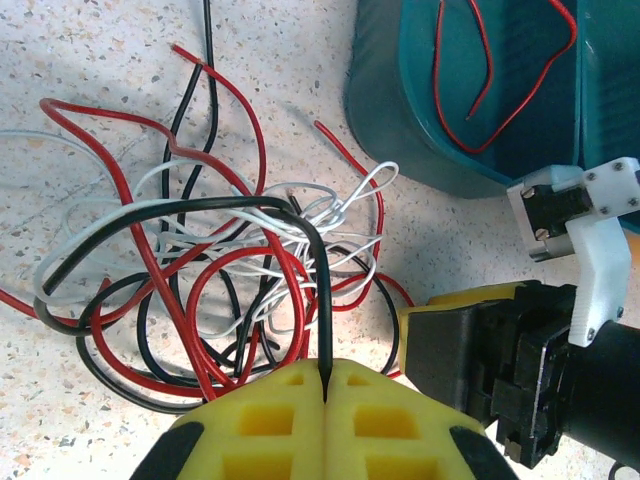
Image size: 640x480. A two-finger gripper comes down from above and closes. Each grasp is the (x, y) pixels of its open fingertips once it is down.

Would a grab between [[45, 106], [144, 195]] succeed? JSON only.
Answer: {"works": false, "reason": "slips"}

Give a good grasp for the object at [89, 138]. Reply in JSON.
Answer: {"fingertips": [[59, 187], [141, 143]]}

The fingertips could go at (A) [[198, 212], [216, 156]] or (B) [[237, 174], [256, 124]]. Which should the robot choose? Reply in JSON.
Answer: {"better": "A", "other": "misses"}

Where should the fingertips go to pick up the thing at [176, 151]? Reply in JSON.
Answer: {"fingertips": [[166, 218], [206, 116]]}

